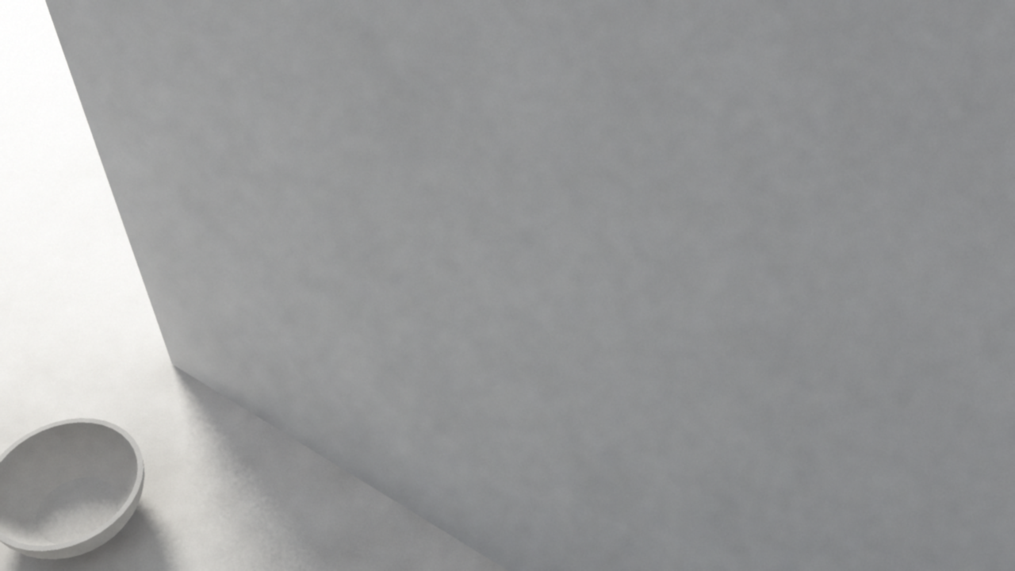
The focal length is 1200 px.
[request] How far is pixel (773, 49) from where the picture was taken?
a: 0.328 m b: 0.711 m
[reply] a
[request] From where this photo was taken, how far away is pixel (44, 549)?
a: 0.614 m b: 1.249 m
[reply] a
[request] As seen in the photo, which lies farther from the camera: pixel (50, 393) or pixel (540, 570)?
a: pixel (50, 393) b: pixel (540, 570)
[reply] a
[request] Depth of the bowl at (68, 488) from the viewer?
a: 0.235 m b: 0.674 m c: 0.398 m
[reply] b
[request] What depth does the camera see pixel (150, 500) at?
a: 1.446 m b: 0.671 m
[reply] b
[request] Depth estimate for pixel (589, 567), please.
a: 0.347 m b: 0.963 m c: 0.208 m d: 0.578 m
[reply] d
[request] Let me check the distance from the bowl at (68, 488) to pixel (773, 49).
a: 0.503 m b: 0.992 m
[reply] a
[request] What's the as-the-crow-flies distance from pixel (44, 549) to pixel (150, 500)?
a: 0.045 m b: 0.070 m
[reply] b
